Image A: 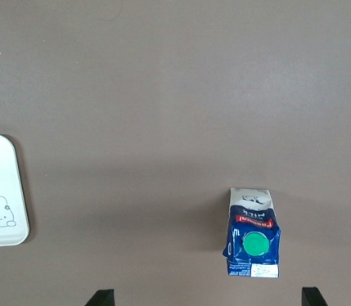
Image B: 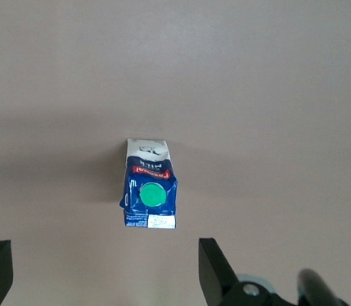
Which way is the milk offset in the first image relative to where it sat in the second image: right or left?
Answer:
right
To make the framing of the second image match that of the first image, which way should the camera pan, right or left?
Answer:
left
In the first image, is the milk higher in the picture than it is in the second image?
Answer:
no
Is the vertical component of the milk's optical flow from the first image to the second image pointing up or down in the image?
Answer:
up
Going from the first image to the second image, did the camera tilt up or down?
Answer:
down
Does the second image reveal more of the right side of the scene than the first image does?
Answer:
yes
